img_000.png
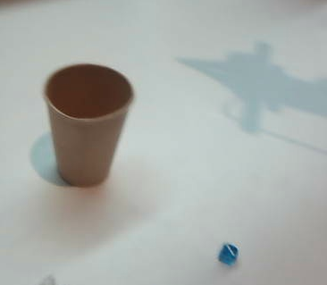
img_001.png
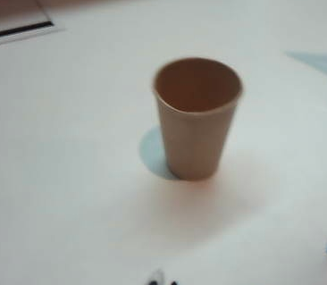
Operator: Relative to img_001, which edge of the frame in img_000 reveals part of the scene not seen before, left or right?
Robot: right
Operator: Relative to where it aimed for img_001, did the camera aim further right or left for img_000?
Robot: right
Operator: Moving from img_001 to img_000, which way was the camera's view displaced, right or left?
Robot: right
